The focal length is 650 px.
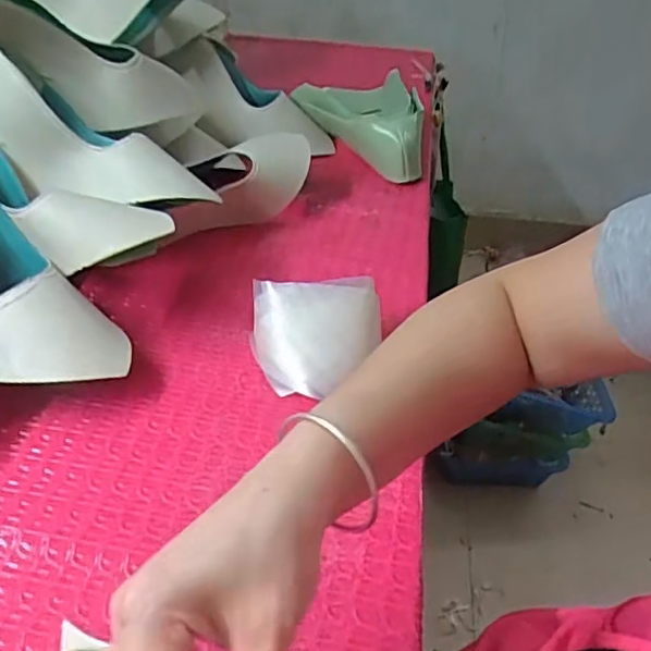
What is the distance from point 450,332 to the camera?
33.6cm

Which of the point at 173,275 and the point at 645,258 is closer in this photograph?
the point at 645,258

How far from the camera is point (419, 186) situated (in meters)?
0.749

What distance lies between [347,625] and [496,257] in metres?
1.855

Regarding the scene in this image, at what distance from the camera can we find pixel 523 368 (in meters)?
0.369

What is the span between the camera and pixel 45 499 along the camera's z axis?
405 mm

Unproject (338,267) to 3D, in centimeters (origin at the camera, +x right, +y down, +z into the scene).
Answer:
(1.2, -5.7, 63.5)

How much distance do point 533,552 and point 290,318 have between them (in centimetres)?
100.5

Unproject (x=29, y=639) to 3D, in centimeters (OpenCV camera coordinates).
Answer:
(-15.4, 16.3, 33.7)

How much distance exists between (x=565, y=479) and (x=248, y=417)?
3.527ft

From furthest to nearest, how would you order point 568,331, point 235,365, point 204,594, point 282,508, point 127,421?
point 235,365 → point 127,421 → point 568,331 → point 282,508 → point 204,594

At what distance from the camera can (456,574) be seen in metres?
1.231

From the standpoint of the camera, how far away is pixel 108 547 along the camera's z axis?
0.379 metres

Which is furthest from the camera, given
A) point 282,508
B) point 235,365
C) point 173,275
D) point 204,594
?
point 173,275

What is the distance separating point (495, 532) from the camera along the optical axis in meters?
1.296

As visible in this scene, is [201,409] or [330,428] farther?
[201,409]

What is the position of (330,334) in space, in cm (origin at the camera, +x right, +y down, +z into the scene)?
(0.4, 0.7, 50.1)

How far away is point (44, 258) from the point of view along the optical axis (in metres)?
0.495

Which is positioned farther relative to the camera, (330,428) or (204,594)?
(330,428)

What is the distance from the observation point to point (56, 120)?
1.818ft

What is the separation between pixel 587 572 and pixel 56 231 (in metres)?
1.180

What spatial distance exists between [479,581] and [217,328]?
91.9 cm

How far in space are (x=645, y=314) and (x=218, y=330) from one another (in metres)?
0.344
